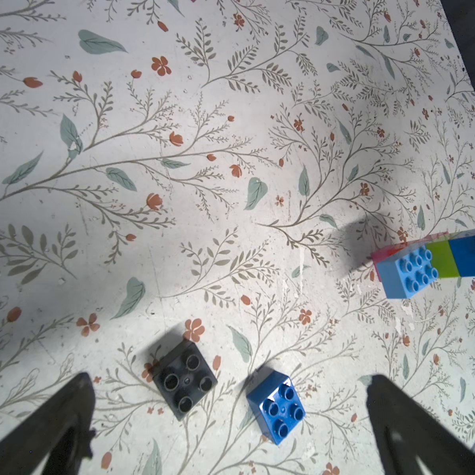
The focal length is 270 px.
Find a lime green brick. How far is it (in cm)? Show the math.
Pixel: (442, 261)
Edges: (436, 241), (448, 277)
Span in the image = sqrt((448 - 436)^2 + (277 - 241)^2) = 38 px
True span: about 3.2 cm
Distance = focal length * true span / span in the image = 270 * 3.2 / 38 = 22.7 cm
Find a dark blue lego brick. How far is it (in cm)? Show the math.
Pixel: (274, 398)
Edges: (258, 423), (295, 390)
Span in the image = sqrt((295 - 258)^2 + (423 - 390)^2) = 50 px
True span: about 3.5 cm
Distance = focal length * true span / span in the image = 270 * 3.5 / 50 = 18.9 cm
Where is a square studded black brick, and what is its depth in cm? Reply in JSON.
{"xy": [184, 378], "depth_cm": 16.8}
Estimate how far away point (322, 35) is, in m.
0.326
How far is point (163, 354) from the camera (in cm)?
18.2
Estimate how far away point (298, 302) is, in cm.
24.1
